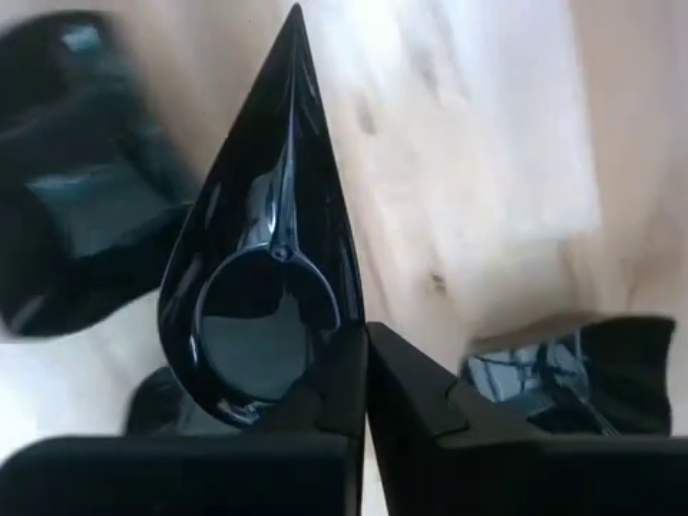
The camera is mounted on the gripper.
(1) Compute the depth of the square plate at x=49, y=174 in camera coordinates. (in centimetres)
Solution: approx. 15.4 cm
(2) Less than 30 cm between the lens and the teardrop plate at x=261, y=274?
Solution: yes
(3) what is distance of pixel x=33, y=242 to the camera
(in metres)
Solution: approx. 0.157 m
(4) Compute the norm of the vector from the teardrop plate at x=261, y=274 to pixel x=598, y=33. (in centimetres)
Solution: approx. 15.4 cm
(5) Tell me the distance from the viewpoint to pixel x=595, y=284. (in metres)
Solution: approx. 0.212 m
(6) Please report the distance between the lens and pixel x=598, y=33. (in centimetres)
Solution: approx. 17.2 cm
